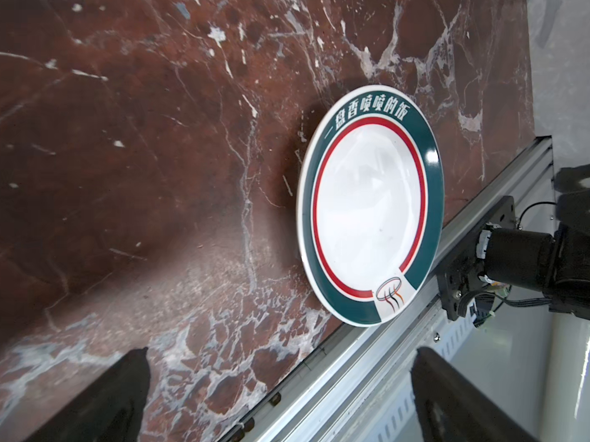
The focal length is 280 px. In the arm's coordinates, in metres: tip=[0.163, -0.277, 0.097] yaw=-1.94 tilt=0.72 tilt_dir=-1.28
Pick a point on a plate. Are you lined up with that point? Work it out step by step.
Plate: at (370, 191)
Going straight down, the gripper lands at: (195, 288)
Gap right in the picture ~ 0.152 m
Gap up in the picture ~ 0.053 m
Picture right, in the arm's axes = (cos(yaw), sin(yaw)) = (cos(-1.94), sin(-1.94)) = (-0.361, -0.933)
Picture up, in the arm's axes = (-sin(yaw), cos(yaw)) = (0.933, -0.361)
Move = gap right * picture right + gap up * picture up = 0.152 * (-0.361, -0.933) + 0.053 * (0.933, -0.361) = (-0.005, -0.161) m
Goal = tip + move = (0.163, -0.277) + (-0.005, -0.161) = (0.158, -0.438) m
Length of the move = sqrt((-0.005)**2 + (-0.161)**2) = 0.161 m
Lined up (within 0.02 m)? 0.161 >= 0.02, so no
